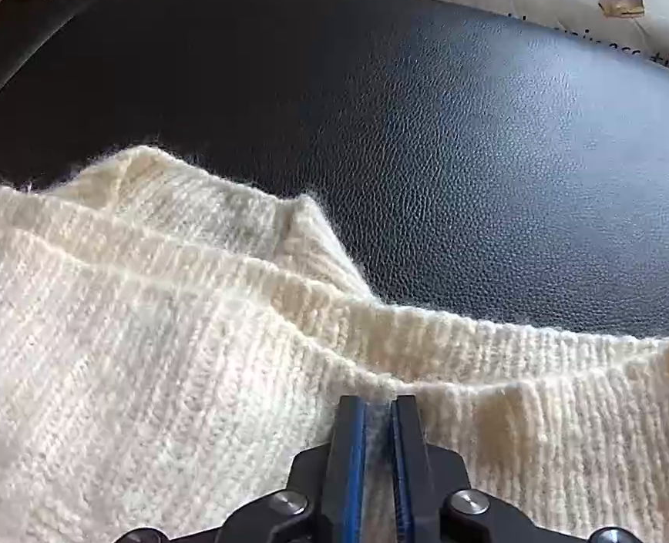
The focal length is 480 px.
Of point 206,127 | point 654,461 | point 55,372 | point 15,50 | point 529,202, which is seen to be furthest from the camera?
point 15,50

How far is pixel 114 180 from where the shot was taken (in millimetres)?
184

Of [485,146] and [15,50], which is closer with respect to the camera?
[485,146]

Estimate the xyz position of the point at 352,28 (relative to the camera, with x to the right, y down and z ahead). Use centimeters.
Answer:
(0.8, -14.6, 26.0)

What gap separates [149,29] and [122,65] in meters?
0.04

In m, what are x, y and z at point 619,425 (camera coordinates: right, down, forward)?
(0.081, 0.045, 0.114)

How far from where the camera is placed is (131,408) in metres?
0.13

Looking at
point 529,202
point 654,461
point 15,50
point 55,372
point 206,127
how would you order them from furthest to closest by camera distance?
point 15,50 → point 206,127 → point 529,202 → point 55,372 → point 654,461

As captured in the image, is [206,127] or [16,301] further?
[206,127]

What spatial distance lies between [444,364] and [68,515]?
0.12 metres

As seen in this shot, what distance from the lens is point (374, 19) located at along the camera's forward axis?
26.4 cm

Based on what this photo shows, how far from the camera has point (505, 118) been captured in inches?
8.37

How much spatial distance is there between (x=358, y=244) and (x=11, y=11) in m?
0.49

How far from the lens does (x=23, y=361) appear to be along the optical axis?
13.8 centimetres

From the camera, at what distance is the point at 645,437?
0.11m

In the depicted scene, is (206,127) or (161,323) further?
(206,127)

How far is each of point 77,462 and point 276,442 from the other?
64 mm

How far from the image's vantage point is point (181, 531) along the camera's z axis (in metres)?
0.11

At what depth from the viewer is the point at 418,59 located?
239 millimetres

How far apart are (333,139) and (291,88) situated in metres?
0.05

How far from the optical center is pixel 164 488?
0.12 meters

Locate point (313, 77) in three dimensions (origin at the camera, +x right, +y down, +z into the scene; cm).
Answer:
(-1.2, -10.2, 23.7)

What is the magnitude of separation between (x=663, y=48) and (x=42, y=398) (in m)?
0.63
